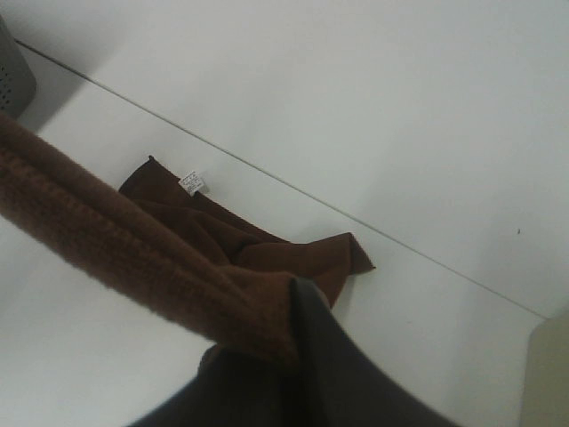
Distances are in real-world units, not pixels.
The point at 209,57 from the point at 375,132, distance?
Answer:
About 0.263 m.
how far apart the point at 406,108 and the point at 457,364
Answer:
About 0.334 m.
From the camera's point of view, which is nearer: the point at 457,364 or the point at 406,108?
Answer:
The point at 457,364.
